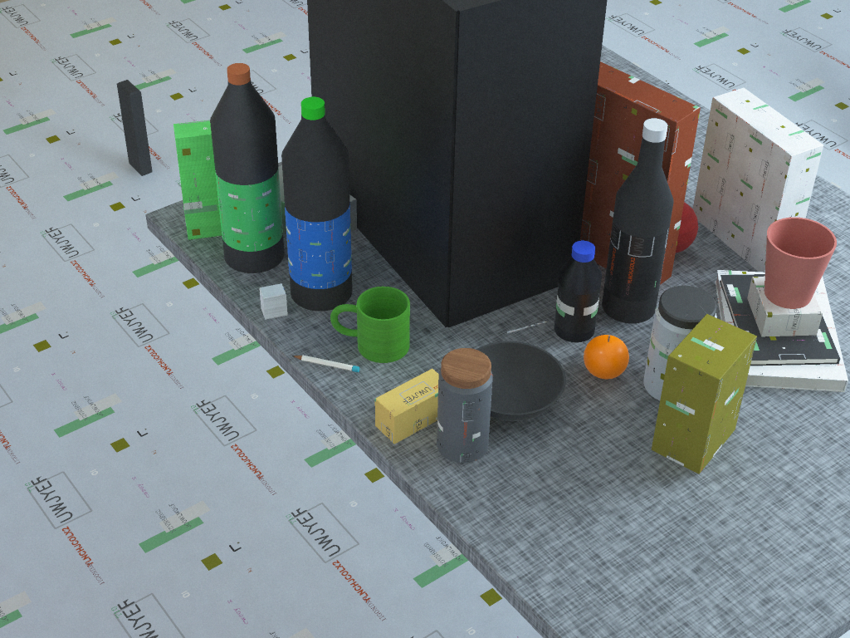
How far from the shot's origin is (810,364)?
178.7 centimetres

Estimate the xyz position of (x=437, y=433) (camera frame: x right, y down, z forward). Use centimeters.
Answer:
(1.6, 14.1, 166.6)

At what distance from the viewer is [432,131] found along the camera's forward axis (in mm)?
1702

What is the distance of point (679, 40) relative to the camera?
408.9 centimetres

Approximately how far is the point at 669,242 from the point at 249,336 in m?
1.370

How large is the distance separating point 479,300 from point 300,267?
251 mm

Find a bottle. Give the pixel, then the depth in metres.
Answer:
(317, 212), 1.775 metres

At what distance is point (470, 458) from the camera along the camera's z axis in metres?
1.661

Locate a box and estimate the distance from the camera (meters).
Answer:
[753,173], 1.907 meters

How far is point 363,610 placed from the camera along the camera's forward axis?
2.475 metres

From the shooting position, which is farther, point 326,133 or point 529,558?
point 326,133

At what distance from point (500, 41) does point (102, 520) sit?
1.443 m

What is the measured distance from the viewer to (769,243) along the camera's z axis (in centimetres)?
175.3

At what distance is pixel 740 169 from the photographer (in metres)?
1.931

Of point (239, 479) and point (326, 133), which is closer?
point (326, 133)

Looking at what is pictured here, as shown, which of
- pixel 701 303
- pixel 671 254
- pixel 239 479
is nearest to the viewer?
pixel 701 303

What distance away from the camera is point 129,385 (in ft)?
9.560

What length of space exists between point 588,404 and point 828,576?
0.374m

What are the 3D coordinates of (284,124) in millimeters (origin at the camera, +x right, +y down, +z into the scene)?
(-387, -535, 3705)
